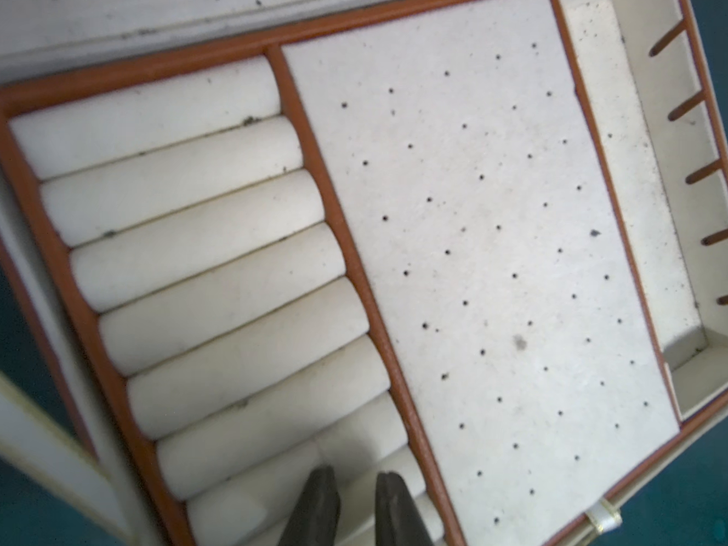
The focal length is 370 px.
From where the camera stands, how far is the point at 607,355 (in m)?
0.120

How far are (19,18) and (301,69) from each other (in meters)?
0.058

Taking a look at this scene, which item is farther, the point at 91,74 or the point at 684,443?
the point at 684,443

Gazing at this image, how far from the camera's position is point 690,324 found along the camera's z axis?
0.157 metres

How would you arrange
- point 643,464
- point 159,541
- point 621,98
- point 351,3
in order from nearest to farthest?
point 159,541, point 351,3, point 643,464, point 621,98

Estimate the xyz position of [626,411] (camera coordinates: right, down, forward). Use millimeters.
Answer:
(86, 43, 121)

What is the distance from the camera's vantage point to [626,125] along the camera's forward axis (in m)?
0.148

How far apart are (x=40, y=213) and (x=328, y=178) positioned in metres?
0.060

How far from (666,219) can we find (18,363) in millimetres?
246

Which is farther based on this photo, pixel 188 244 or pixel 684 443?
pixel 684 443

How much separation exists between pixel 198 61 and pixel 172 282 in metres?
0.048

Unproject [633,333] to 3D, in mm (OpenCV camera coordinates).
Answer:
(89, 19, 123)

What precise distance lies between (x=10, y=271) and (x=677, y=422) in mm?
195

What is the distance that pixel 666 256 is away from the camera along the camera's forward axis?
0.153 meters

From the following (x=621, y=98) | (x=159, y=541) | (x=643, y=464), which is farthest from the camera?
(x=621, y=98)

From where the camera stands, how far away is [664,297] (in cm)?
15.3

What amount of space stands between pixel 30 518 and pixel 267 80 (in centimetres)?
15.2

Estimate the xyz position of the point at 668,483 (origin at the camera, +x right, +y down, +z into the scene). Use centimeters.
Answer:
(17.5, 11.4, 21.3)

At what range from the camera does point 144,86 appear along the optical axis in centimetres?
8.1

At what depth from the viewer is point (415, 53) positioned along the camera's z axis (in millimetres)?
102

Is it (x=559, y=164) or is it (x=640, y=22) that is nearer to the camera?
(x=559, y=164)

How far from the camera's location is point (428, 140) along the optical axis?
0.102 metres

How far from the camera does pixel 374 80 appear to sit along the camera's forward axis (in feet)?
0.322
